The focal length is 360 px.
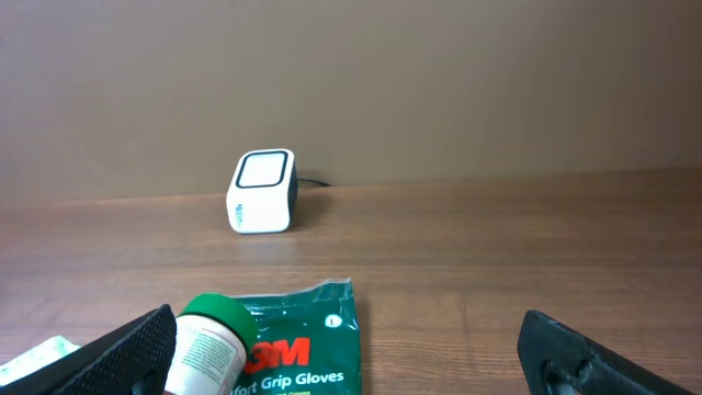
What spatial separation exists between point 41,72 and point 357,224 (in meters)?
0.59

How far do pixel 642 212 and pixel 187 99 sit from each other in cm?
70.0

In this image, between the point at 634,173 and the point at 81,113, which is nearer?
the point at 634,173

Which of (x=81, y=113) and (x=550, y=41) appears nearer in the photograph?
(x=550, y=41)

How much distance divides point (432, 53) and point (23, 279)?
0.65m

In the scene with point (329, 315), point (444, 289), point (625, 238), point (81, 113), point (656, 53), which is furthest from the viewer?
point (81, 113)

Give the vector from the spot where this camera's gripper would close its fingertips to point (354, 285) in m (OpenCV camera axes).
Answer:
(0.008, 0.064, 0.299)

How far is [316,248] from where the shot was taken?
1.539 feet

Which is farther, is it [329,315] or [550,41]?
[550,41]

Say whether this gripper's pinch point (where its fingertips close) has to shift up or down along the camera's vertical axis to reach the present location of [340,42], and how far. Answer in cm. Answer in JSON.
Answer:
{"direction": "up", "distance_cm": 26.7}

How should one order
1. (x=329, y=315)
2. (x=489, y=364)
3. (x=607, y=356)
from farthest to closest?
(x=329, y=315) → (x=489, y=364) → (x=607, y=356)

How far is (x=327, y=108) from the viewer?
22.95 inches

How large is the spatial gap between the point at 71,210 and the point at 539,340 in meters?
0.81

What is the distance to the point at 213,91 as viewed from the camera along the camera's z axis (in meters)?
0.58

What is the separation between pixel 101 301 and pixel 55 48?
43.9cm

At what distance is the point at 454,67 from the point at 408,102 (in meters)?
0.09

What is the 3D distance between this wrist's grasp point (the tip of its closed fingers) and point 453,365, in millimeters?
240

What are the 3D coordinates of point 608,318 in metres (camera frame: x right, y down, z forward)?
(0.236, 0.111, 0.319)

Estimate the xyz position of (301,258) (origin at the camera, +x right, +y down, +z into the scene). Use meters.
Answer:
(-0.059, 0.079, 0.452)

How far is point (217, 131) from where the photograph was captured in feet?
2.02

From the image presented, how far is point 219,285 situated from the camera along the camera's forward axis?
416 millimetres

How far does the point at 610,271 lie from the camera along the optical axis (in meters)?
0.38

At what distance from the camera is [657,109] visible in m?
0.54

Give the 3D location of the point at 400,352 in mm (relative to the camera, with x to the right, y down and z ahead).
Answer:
(46, 136, 309)

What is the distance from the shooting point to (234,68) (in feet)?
1.86

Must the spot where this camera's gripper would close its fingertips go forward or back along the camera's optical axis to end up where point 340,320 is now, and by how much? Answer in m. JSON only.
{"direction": "forward", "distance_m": 0.235}

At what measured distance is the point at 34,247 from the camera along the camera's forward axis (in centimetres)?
54.2
